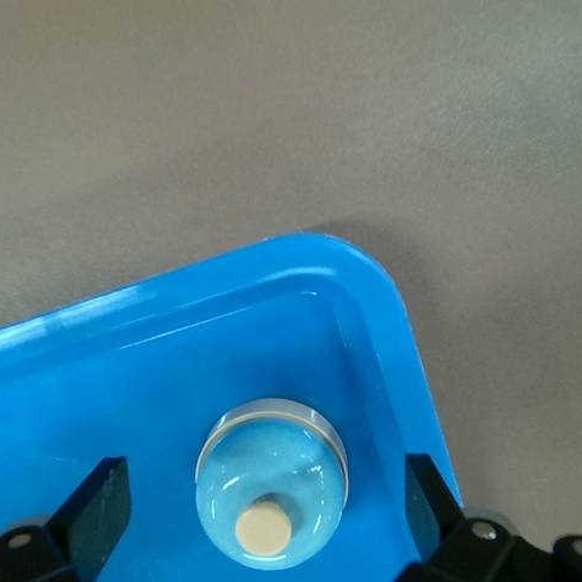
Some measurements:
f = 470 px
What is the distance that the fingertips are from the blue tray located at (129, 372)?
Roughly 76mm
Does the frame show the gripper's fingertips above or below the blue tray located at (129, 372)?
Below
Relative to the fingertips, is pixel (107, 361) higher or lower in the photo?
Higher
